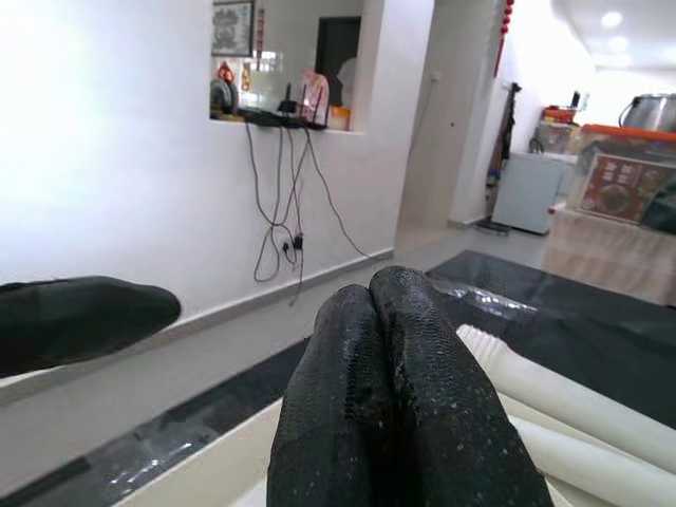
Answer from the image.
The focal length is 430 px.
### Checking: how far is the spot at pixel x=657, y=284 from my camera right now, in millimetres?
I'd estimate 1217mm.

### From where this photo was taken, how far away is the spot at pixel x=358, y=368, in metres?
The spot at pixel x=358, y=368 sits about 0.065m away.

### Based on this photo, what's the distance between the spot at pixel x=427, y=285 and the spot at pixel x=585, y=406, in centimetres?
They're about 23.2cm apart.

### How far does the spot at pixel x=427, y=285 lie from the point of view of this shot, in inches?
It's roughly 3.6in from the lens.

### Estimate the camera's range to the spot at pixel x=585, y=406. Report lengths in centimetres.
About 26.2cm from the camera.

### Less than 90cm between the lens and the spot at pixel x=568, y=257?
No.

